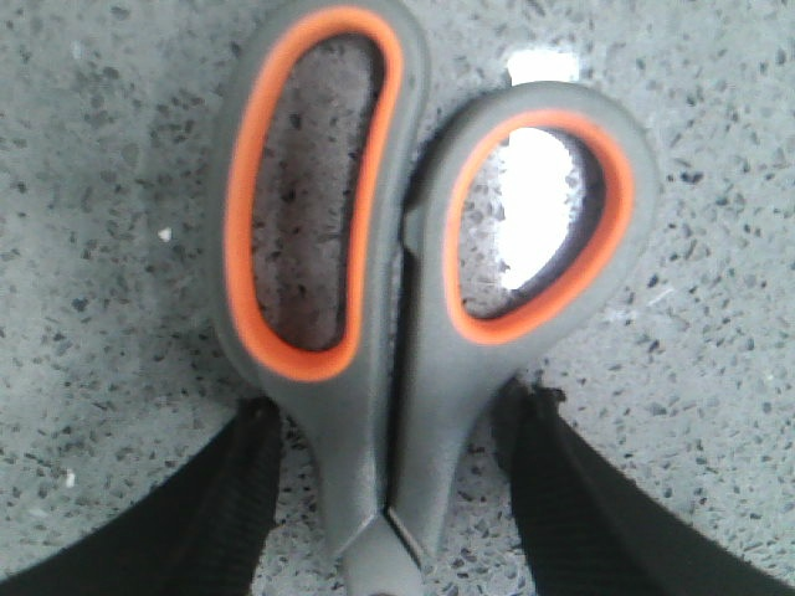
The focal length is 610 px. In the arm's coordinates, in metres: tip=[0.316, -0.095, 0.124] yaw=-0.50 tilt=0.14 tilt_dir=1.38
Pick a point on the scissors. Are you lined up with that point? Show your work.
Scissors: at (385, 487)
Spot straight below the gripper: (396, 443)
Offset right in the picture ≈ -0.002 m
Offset up in the picture ≈ -0.010 m
Picture right, in the arm's axes = (cos(yaw), sin(yaw)) = (cos(-0.50), sin(-0.50)) = (0.878, -0.479)
Picture up, in the arm's axes = (-sin(yaw), cos(yaw)) = (0.479, 0.878)
Move = offset right · picture right + offset up · picture up = -0.002 · (0.878, -0.479) + (-0.010) · (0.479, 0.878) = (-0.007, -0.008) m
Goal = tip + move = (0.316, -0.095) + (-0.007, -0.008) = (0.309, -0.103) m
Distance to move = √((-0.007)² + (-0.008)²) = 0.011 m
Lined up (within 0.02 m)? 0.011 < 0.02, so yes
